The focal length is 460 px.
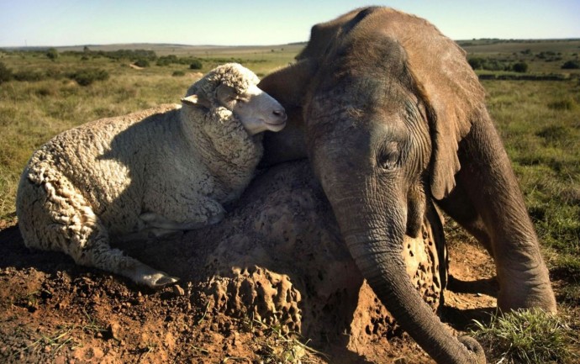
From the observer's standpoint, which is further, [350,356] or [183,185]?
[183,185]

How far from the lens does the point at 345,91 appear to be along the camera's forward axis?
2934 millimetres

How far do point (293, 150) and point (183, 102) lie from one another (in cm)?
100

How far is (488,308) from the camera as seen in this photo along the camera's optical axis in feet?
13.6

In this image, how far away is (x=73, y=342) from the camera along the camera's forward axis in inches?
115

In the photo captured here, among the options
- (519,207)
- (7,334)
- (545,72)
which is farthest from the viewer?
(545,72)

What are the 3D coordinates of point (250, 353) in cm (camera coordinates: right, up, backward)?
(-25, -108, -292)

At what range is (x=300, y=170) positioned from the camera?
12.7 ft

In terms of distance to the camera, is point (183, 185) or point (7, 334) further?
point (183, 185)

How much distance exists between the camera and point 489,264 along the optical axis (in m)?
5.06

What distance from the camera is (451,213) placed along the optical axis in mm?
4375

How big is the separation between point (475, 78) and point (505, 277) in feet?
5.43

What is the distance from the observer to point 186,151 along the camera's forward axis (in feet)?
13.1

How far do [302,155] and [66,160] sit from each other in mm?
1943

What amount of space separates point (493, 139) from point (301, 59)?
1707 millimetres

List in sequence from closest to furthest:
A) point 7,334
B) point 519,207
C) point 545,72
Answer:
point 7,334, point 519,207, point 545,72

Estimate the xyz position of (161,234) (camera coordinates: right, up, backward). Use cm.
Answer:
(-109, -44, -394)

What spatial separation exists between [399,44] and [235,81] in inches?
52.5

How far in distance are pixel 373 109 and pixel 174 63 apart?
173 ft

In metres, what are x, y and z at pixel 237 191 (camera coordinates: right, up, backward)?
(-0.46, -0.08, -4.05)

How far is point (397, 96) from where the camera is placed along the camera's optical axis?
291 cm

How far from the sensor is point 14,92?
1847cm

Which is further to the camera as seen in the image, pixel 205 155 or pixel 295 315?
pixel 205 155
